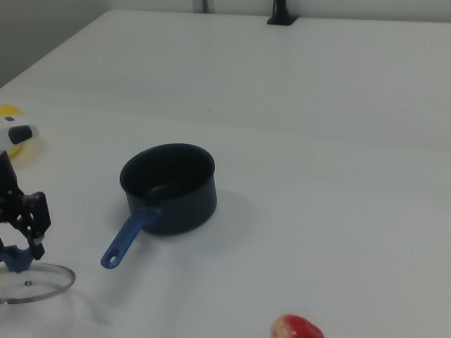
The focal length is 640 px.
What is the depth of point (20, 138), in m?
0.891
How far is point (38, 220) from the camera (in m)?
0.916
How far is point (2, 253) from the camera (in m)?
0.981
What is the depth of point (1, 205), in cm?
91.5
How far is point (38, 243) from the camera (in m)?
0.946
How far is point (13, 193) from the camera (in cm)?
90.8
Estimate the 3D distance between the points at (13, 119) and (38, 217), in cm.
14.4
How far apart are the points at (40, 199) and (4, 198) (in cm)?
5.0
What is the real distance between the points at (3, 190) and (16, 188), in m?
0.024
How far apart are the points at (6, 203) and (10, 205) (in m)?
0.005
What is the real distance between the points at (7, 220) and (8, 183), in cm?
5.9
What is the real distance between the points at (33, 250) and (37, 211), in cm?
7.4
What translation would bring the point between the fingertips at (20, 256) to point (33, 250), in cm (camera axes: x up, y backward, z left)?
1.4, 2.7, -2.6
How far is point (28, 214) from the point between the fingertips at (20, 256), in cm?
7.5
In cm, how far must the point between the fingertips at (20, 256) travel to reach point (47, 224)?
7.8
